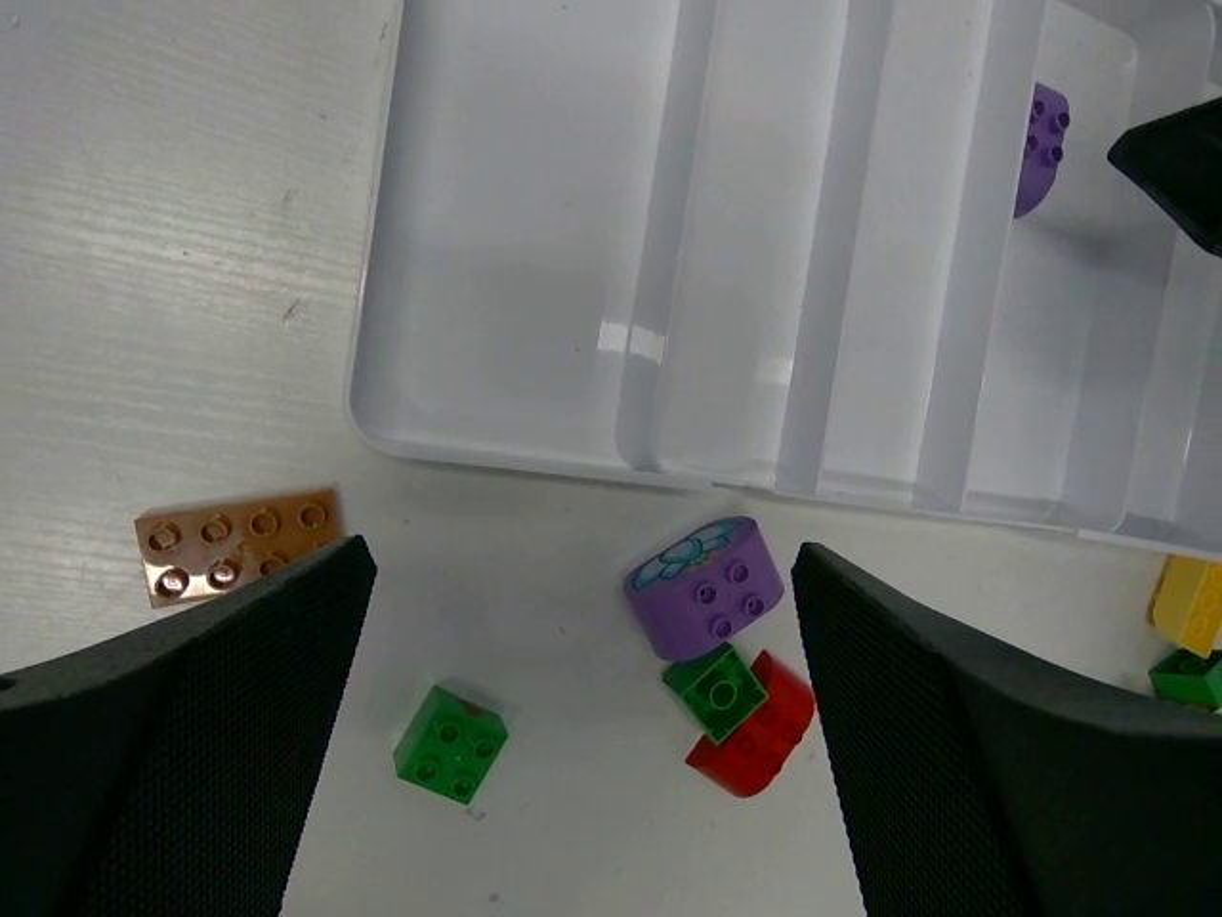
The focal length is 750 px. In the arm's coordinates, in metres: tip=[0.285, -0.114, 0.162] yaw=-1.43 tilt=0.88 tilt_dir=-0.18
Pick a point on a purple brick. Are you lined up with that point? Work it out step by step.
Purple brick: at (715, 581)
Going straight down, the gripper lands at: (457, 487)
Offset right in the picture ≈ 0.094 m
Offset up in the picture ≈ -0.037 m
Picture right, in the arm's axes = (cos(yaw), sin(yaw)) = (cos(-1.43), sin(-1.43)) = (0.140, -0.990)
Picture up, in the arm's axes = (-sin(yaw), cos(yaw)) = (0.990, 0.140)
Move = offset right · picture right + offset up · picture up = 0.094 · (0.140, -0.990) + (-0.037) · (0.990, 0.140) = (-0.023, -0.098) m
Goal = tip + move = (0.285, -0.114) + (-0.023, -0.098) = (0.262, -0.212) m
Distance to move = √((-0.023)² + (-0.098)²) = 0.101 m
Lined up (within 0.02 m)? 0.101 ≥ 0.02, so no
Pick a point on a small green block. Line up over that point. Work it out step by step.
Small green block: at (447, 749)
Going straight down, the gripper lands at: (457, 487)
Offset right in the picture ≈ -0.007 m
Offset up in the picture ≈ -0.098 m
Picture right, in the arm's axes = (cos(yaw), sin(yaw)) = (cos(-1.43), sin(-1.43)) = (0.140, -0.990)
Picture up, in the arm's axes = (-sin(yaw), cos(yaw)) = (0.990, 0.140)
Move = offset right · picture right + offset up · picture up = -0.007 · (0.140, -0.990) + (-0.098) · (0.990, 0.140) = (-0.098, -0.007) m
Goal = tip + move = (0.285, -0.114) + (-0.098, -0.007) = (0.187, -0.121) m
Distance to move = √((-0.098)² + (-0.007)²) = 0.098 m
Lined up to begin with (within 0.02 m)? 0.098 ≥ 0.02, so no
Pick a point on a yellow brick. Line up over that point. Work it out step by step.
Yellow brick: at (1186, 606)
Going straight down, the gripper lands at: (457, 487)
Offset right in the picture ≈ 0.409 m
Offset up in the picture ≈ -0.077 m
Picture right, in the arm's axes = (cos(yaw), sin(yaw)) = (cos(-1.43), sin(-1.43)) = (0.140, -0.990)
Picture up, in the arm's axes = (-sin(yaw), cos(yaw)) = (0.990, 0.140)
Move = offset right · picture right + offset up · picture up = 0.409 · (0.140, -0.990) + (-0.077) · (0.990, 0.140) = (-0.019, -0.416) m
Goal = tip + move = (0.285, -0.114) + (-0.019, -0.416) = (0.266, -0.530) m
Distance to move = √((-0.019)² + (-0.416)²) = 0.416 m
Lined up to begin with (within 0.02 m)? 0.416 ≥ 0.02, so no
